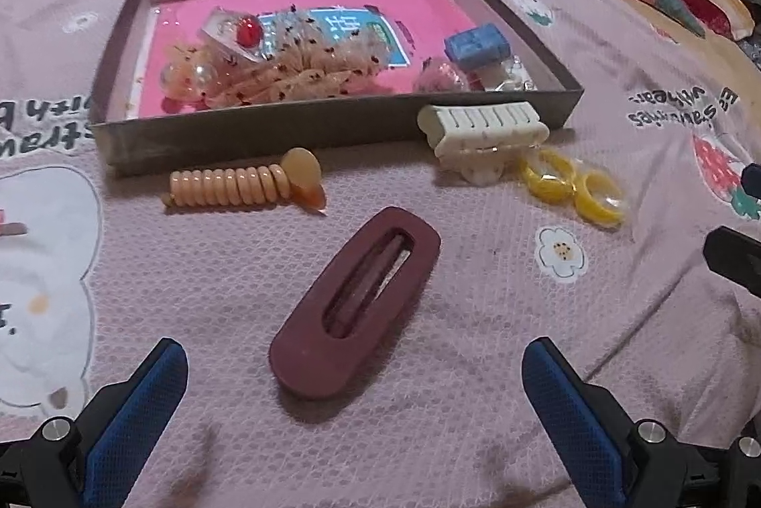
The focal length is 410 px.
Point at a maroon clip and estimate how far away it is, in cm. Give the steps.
Position in the image: (357, 300)
Endpoints: (317, 277), (393, 335)
Size in pixels = sqrt((393 - 317)^2 + (335 - 277)^2) = 96 px
Actual size ≈ 3.6 cm
Depth = focal length * actual size / size in pixels = 410 * 3.6 / 96 = 15.4 cm
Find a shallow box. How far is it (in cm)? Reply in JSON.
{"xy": [340, 119], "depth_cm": 20.8}
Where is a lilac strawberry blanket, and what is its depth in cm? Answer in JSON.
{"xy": [219, 475], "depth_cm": 12.3}
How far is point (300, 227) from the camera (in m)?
0.193
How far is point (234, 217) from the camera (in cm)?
19.2
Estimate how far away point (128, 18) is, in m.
0.246
